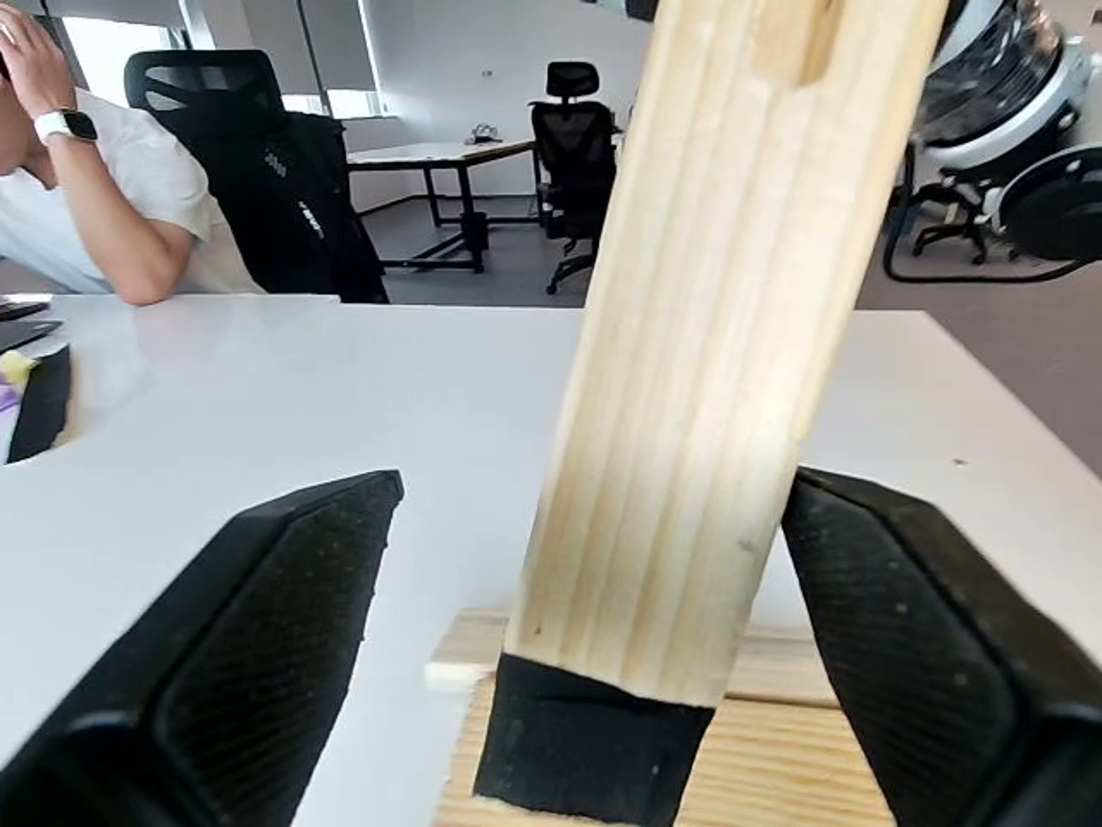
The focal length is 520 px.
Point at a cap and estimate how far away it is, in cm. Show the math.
Position in the image: (579, 739)
Endpoints: (487, 723), (687, 777)
Size in pixels = √((687 − 487)² + (777 − 723)²) = 207 px
True size ≈ 3.8 cm
Distance = focal length × true size / size in pixels = 520 × 3.8 / 207 = 9.5 cm
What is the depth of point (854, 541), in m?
0.07
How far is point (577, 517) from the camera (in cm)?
9.4
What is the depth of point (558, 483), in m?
0.09
